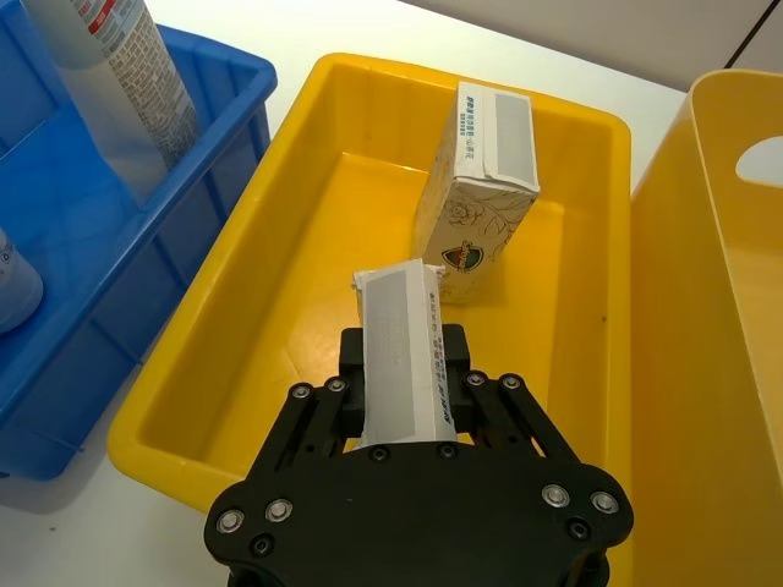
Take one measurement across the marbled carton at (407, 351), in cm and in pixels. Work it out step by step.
Real size ≈ 2.5 cm
Opposite edges: (363, 354), (444, 349)
Size in the image = √((444 - 363)² + (354 - 349)²) = 81 px
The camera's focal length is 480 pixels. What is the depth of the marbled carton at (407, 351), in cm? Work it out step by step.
Depth = focal length × real size / size in the image = 480 × 2.5 / 81 = 14.8 cm
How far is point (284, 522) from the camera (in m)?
0.10
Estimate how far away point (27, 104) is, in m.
0.30
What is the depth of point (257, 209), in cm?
21.7
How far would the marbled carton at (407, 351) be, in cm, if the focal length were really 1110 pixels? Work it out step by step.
Depth = focal length × real size / size in the image = 1110 × 2.5 / 81 = 34.3 cm
